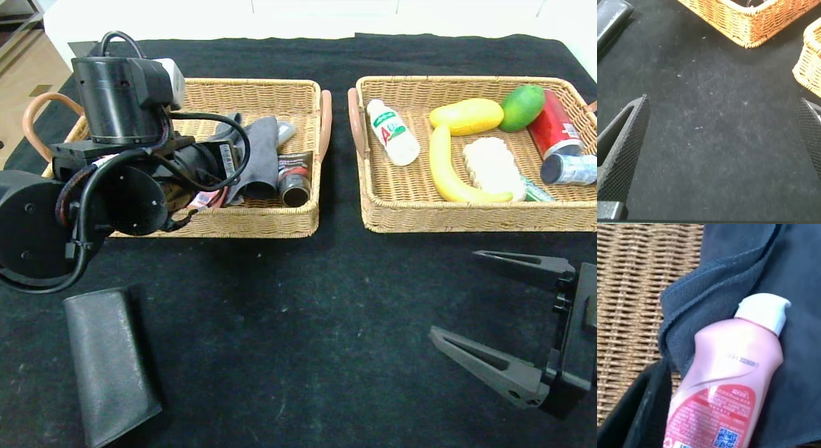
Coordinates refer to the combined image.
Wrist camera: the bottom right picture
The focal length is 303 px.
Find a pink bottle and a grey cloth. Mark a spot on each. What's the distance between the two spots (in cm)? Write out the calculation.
Pink bottle: at (724, 418), depth: about 15.9 cm
Grey cloth: at (814, 348), depth: about 17.9 cm
Difference across the image: about 6.6 cm
Depth difference = 17.9 - 15.9 = 2.0 cm
Straight-line distance = sqrt(difference across the image^2 + depth difference^2) = sqrt(6.6^2 + 2.0^2) = 6.9 cm
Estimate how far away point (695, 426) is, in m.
0.158
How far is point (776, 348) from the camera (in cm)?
17.1
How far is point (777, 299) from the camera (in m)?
0.174
